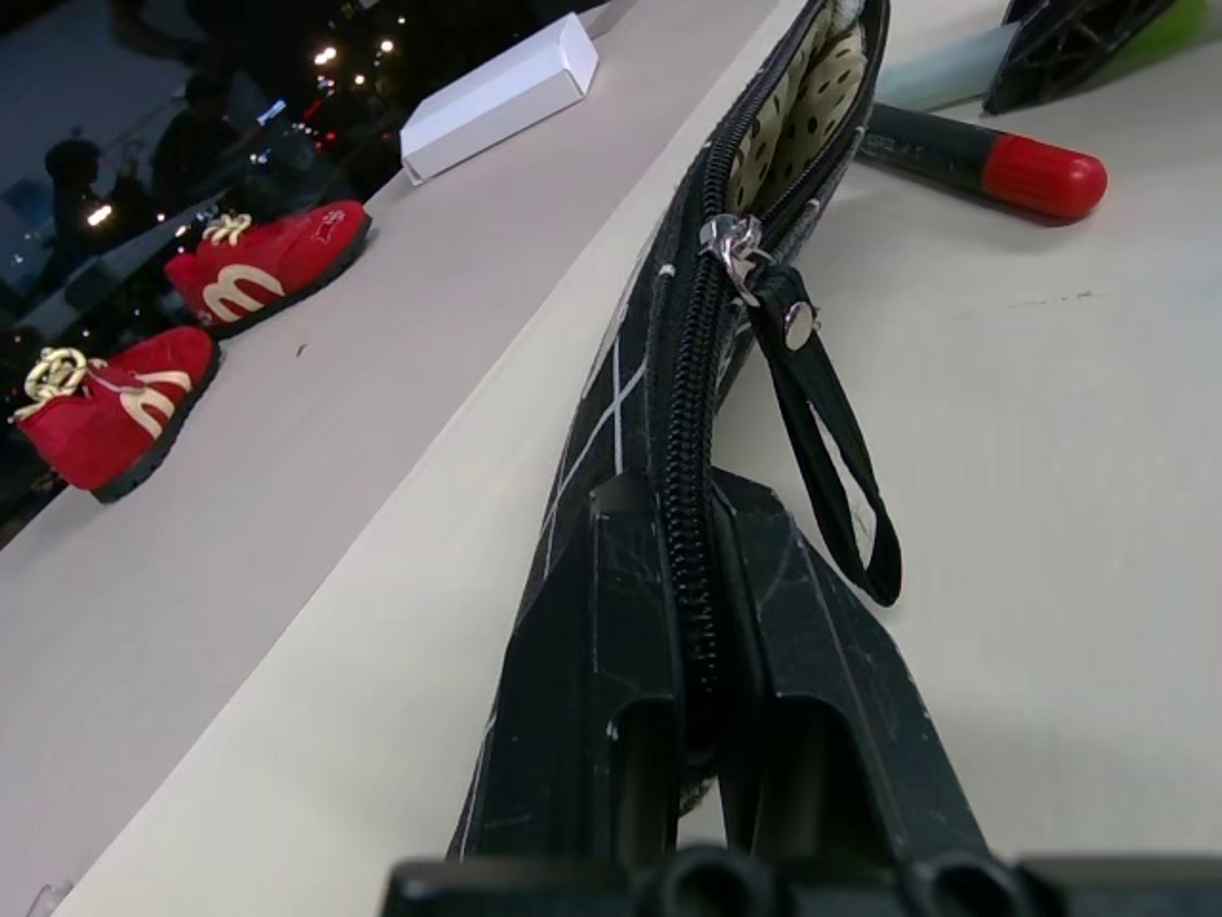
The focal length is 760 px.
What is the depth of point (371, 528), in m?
0.280
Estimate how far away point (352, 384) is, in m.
0.391
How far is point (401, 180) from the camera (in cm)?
66.5
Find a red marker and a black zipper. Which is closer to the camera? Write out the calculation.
Red marker: at (1037, 176), depth ~ 21.3 cm
Black zipper: at (694, 383), depth ~ 9.7 cm
Compare the depths: 9.7 < 21.3
Closer: black zipper
